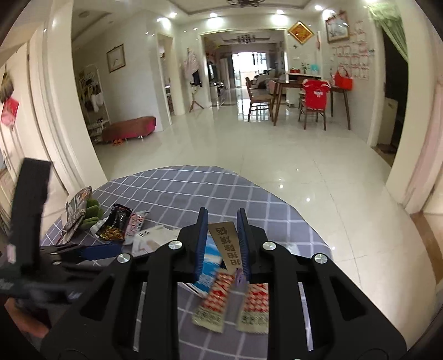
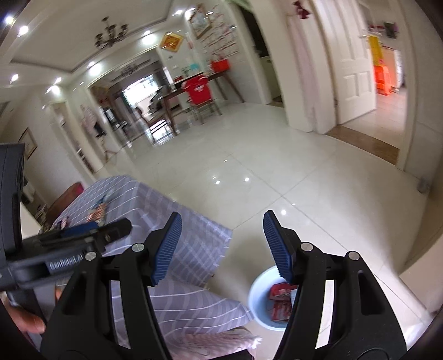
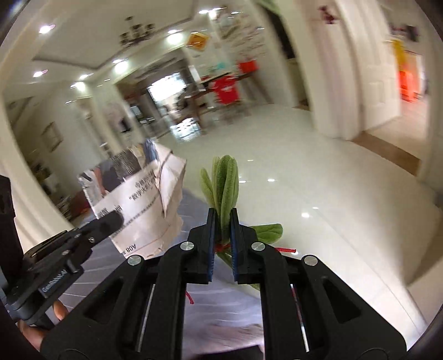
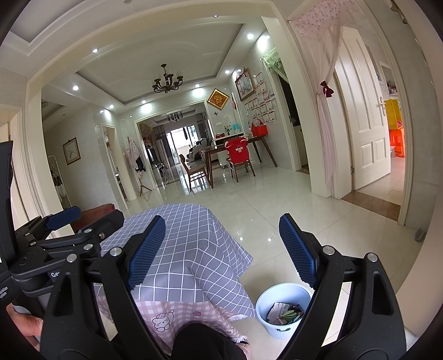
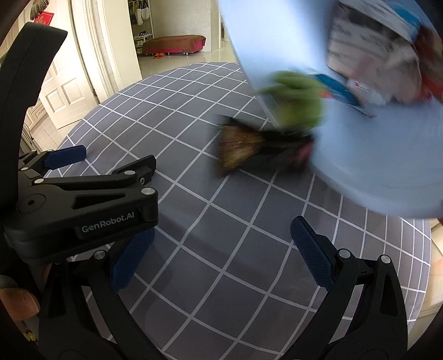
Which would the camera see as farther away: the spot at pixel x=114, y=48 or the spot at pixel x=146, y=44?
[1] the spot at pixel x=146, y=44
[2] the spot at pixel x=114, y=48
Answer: [1]
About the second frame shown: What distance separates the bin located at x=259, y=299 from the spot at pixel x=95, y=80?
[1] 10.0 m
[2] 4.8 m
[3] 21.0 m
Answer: [2]
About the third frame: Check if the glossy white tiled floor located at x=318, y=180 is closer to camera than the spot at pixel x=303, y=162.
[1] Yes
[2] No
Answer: [1]
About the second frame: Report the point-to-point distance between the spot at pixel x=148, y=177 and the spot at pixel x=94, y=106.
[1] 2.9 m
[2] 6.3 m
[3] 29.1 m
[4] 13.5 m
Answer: [1]
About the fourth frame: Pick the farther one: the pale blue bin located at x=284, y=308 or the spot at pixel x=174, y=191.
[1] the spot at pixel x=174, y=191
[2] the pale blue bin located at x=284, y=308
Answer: [1]
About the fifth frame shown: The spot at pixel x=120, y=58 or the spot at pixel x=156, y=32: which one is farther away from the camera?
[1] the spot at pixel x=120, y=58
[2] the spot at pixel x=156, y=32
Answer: [2]
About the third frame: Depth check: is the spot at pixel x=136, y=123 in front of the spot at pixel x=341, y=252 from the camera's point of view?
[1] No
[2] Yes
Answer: [1]
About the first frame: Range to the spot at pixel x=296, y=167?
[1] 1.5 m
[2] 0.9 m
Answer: [1]
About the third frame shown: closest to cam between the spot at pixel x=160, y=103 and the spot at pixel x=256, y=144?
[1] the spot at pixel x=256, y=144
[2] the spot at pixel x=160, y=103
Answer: [1]
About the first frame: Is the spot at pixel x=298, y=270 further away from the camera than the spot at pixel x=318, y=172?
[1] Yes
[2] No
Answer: [2]
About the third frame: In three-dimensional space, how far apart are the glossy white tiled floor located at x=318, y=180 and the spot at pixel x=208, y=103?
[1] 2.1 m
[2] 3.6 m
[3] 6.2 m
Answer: [2]
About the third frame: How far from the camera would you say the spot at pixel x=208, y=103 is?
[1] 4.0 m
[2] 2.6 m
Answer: [1]
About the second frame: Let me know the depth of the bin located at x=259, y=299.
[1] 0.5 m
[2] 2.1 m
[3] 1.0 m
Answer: [1]
